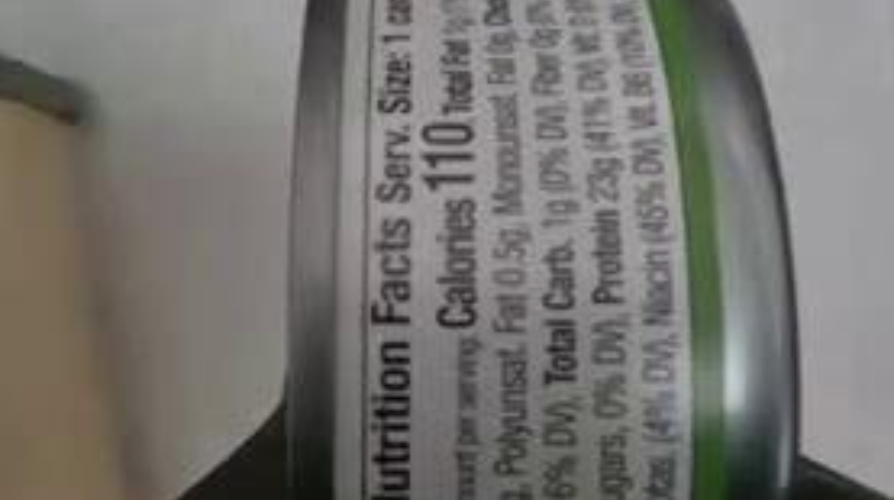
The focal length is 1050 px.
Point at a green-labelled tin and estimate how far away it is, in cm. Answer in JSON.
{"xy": [530, 214], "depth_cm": 7.2}
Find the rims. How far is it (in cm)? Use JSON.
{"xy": [327, 437], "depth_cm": 7.0}
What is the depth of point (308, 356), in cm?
7.1
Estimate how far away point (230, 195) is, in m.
0.336
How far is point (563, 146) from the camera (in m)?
0.074
